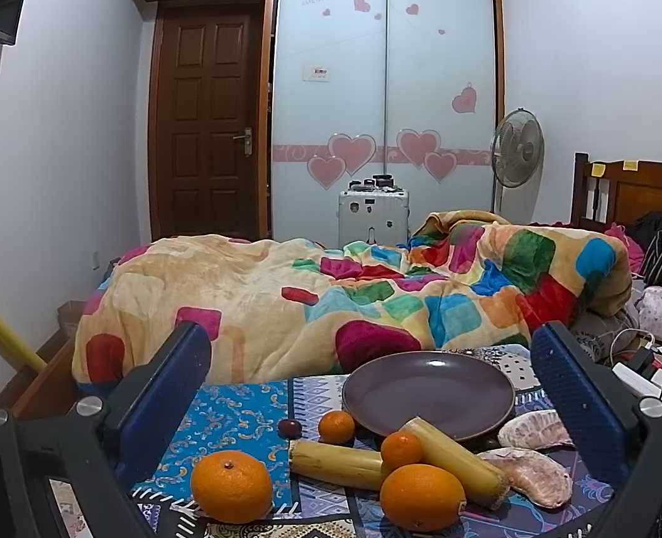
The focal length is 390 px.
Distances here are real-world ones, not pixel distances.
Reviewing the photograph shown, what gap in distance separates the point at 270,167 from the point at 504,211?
1.473 metres

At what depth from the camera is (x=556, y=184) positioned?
1790mm

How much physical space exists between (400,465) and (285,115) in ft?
6.979

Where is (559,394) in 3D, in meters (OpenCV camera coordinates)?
(0.063, 0.038, 0.093)

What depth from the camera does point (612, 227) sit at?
4.388 ft

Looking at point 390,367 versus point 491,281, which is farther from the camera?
point 491,281

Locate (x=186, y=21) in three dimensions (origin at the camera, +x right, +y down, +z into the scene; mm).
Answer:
(-1154, -1794, 2332)

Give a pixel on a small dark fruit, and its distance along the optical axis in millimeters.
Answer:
(289, 428), 382 millimeters

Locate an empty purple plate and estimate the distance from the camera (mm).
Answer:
(426, 393), 436 mm

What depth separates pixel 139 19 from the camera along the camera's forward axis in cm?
217.2

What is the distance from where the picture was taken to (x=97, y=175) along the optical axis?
195.1 centimetres

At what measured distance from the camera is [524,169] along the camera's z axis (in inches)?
71.60

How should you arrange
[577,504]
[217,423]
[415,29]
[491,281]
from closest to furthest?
[577,504]
[217,423]
[491,281]
[415,29]

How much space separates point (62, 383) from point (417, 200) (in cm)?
211.3

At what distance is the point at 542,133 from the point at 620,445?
2.251m

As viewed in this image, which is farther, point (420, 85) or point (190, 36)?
point (190, 36)

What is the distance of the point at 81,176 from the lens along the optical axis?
1738 millimetres

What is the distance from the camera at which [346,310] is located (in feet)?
2.325

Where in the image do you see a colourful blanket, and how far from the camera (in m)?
(346, 299), 0.771 m

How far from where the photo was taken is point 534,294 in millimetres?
796
